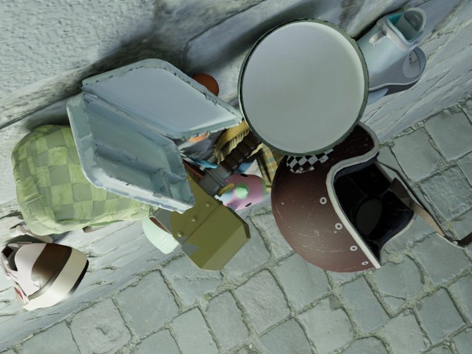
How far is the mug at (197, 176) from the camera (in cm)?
92.8
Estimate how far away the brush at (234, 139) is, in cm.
93.9
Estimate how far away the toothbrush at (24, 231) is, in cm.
88.5
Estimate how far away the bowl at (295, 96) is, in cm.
63.5
